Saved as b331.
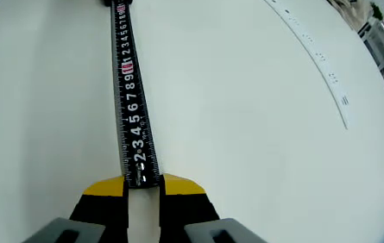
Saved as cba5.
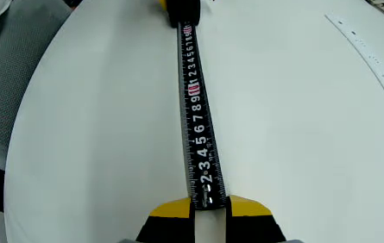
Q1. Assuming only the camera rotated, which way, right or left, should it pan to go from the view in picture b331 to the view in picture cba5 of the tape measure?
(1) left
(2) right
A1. 1

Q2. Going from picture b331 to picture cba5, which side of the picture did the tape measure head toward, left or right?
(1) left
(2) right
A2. 2

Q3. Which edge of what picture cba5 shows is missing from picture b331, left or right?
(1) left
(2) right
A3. 1

